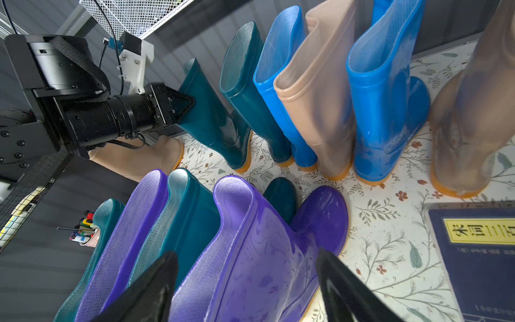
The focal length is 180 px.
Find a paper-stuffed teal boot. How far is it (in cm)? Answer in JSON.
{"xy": [220, 130], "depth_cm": 43.6}
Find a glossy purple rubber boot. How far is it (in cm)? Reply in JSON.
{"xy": [251, 278], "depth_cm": 15.0}
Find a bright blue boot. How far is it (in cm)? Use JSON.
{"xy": [390, 97], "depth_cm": 18.4}
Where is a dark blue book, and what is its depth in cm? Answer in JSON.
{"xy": [462, 243], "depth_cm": 25.1}
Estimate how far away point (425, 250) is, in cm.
27.5
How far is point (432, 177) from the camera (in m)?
0.299
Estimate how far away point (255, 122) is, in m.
0.328
